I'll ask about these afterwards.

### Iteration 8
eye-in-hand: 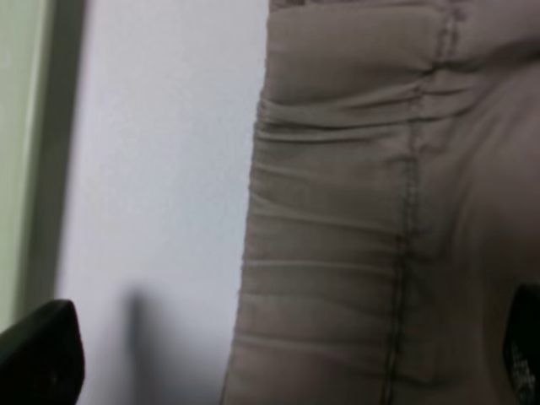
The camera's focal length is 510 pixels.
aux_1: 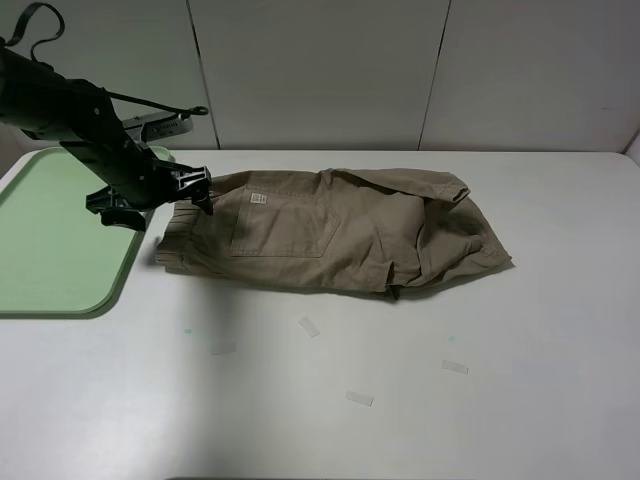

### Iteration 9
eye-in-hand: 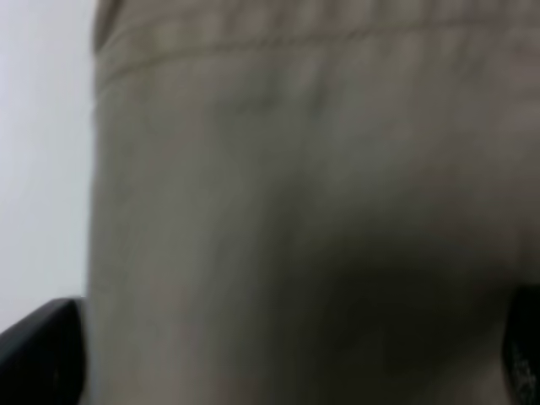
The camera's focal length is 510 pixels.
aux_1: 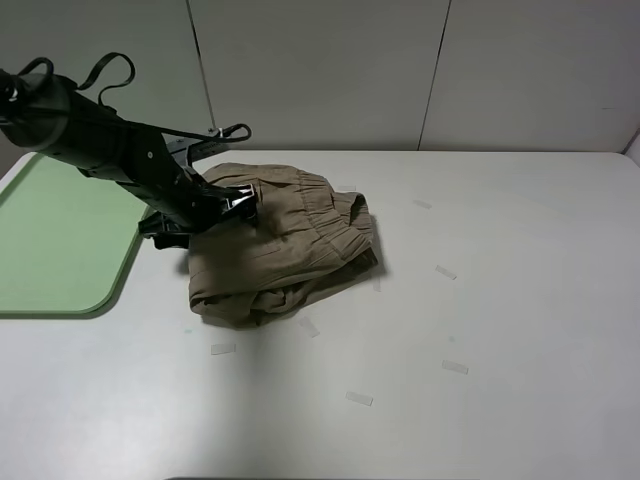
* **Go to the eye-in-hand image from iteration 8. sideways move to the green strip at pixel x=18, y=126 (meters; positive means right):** -0.07
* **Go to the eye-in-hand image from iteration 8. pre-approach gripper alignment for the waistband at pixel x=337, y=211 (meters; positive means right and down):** 0.01, -0.03
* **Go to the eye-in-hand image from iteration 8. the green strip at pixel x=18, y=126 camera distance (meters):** 0.14
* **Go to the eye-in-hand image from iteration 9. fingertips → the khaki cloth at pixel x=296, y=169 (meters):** 0.04
